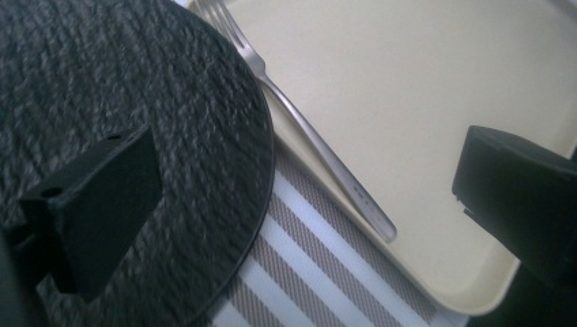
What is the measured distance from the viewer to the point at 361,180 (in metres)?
0.189

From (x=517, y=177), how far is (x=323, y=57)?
0.174 m

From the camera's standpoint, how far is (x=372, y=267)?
17.0 cm

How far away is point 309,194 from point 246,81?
77 mm

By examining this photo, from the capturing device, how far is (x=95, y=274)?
0.206ft

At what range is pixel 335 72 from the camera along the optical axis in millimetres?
218

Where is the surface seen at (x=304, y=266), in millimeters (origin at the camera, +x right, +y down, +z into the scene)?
(8, 56, 161)

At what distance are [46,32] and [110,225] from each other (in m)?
0.157

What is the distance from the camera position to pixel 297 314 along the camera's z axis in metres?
0.151

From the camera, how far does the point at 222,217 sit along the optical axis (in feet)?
0.470

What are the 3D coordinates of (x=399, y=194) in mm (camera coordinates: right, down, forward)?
(72, 20, 193)

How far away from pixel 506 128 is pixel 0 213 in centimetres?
33.0

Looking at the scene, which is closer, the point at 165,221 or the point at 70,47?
the point at 165,221

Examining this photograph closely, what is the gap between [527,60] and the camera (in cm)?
28.6

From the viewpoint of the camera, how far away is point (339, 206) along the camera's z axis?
177 millimetres

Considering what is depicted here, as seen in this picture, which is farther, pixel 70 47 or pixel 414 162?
pixel 414 162

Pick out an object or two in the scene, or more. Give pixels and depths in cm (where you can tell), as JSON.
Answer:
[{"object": "silver fork", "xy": [312, 136], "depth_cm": 19.0}, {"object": "beige tray", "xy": [421, 87], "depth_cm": 23.3}, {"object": "dark round woven mat", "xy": [136, 123]}, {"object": "striped placemat", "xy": [327, 279], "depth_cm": 16.1}]

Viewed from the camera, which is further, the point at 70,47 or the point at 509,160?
the point at 70,47
